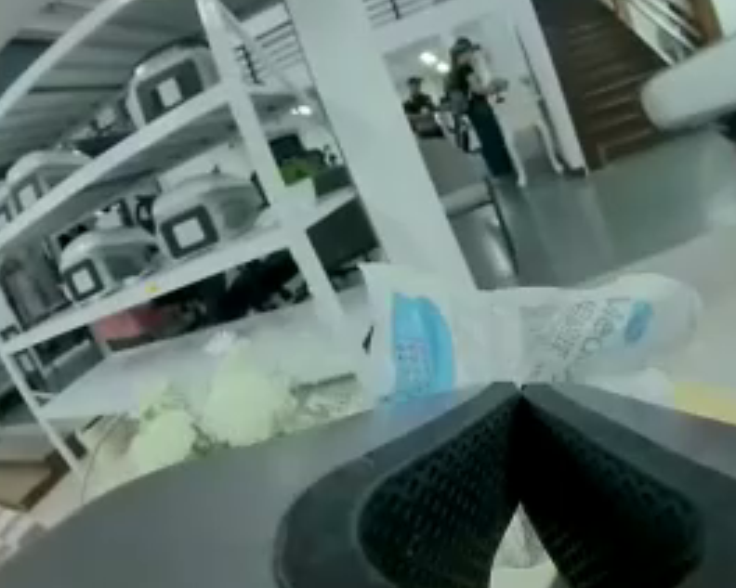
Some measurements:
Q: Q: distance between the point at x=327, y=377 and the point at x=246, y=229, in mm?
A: My estimate is 590 mm.
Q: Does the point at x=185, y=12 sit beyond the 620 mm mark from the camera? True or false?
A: True.
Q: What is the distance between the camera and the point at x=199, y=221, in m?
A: The point at x=199, y=221 sits about 1.485 m away.
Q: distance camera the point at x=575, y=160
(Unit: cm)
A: The camera is 303.3 cm from the point at x=575, y=160.
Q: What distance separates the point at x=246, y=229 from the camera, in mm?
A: 1538 mm.
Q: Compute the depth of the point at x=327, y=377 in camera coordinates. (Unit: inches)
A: Its depth is about 52.9 in.
